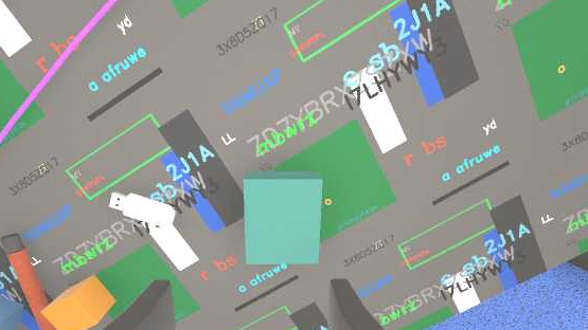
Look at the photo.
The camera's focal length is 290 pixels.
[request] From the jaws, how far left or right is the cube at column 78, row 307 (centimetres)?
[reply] 14.3 centimetres to the left.
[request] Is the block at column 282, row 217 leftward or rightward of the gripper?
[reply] Right.
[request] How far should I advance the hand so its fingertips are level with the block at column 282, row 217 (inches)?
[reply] 3.8 inches.
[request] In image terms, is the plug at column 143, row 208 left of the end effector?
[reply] Yep.
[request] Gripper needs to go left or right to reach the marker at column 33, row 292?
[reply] Left.
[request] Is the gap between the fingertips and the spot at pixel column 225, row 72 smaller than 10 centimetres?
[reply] Nope.
